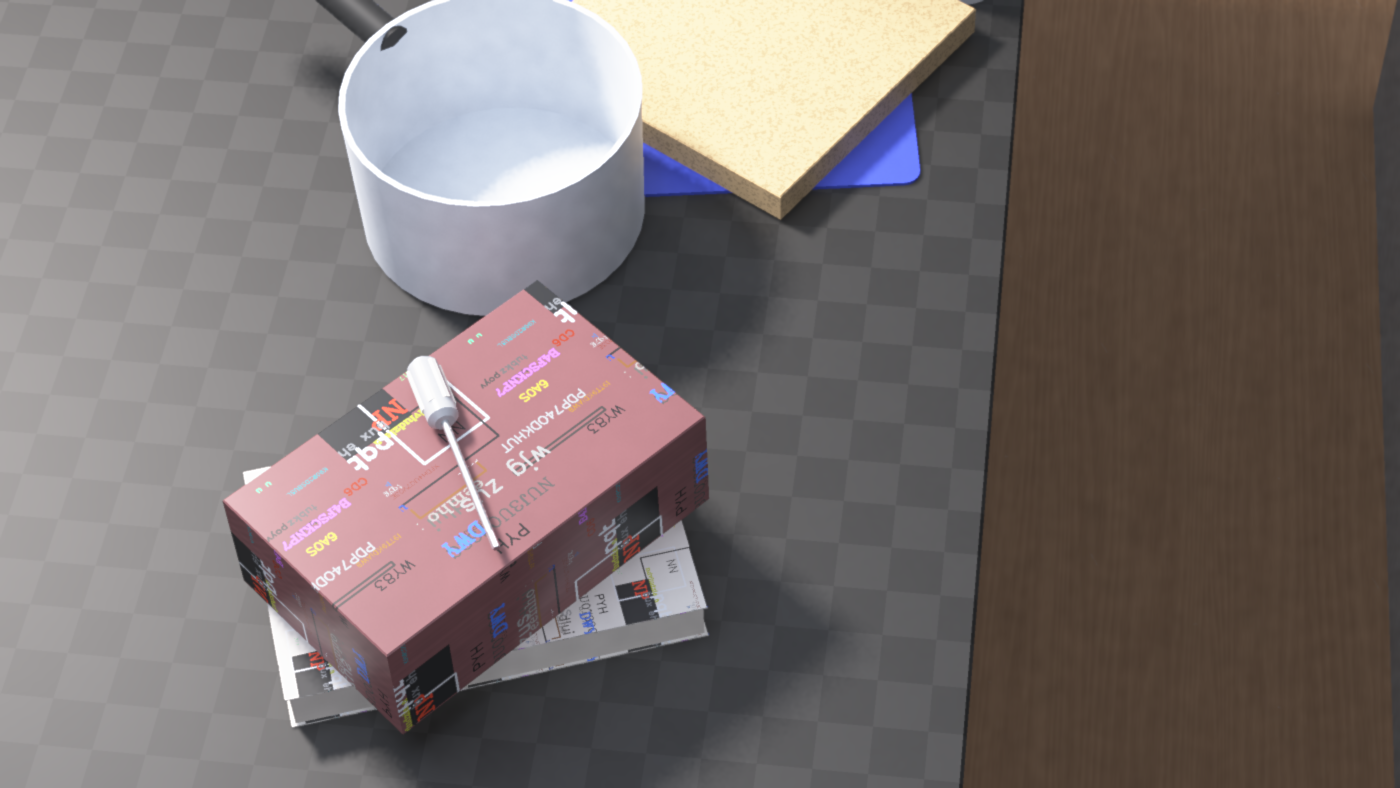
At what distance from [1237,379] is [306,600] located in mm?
1250

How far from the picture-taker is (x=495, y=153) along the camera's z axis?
5.518 ft

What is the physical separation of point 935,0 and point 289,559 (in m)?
0.583

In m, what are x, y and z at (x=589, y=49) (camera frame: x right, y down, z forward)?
(-0.064, -0.200, 1.643)

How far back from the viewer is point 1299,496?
7.788ft

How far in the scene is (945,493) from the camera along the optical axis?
4.993 ft

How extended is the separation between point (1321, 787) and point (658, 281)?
0.850m

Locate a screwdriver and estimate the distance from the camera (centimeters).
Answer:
[443,417], 142.4 centimeters

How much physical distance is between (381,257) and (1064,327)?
1.012 m

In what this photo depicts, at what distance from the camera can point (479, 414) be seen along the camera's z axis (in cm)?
144.2

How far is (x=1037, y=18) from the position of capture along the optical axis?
9.001 ft

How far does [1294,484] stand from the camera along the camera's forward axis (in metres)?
2.382

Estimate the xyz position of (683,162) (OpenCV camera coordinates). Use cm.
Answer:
(-1.0, -13.7, 167.4)

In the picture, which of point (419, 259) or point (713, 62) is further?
point (713, 62)

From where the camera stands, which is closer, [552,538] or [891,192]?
[552,538]

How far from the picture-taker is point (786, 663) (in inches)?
57.34

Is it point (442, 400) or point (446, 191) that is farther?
point (446, 191)

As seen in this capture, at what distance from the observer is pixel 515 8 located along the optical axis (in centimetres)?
164.4
